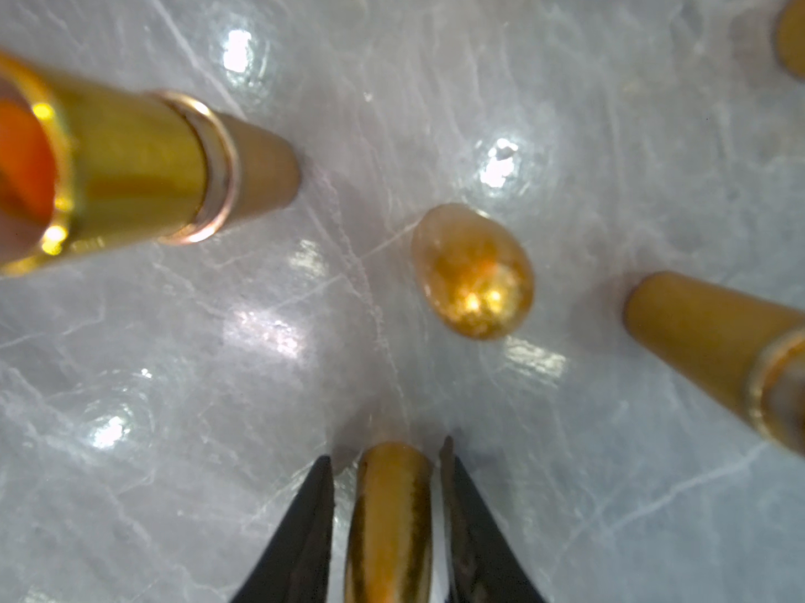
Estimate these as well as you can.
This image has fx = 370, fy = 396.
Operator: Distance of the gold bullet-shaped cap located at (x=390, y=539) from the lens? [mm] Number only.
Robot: 75
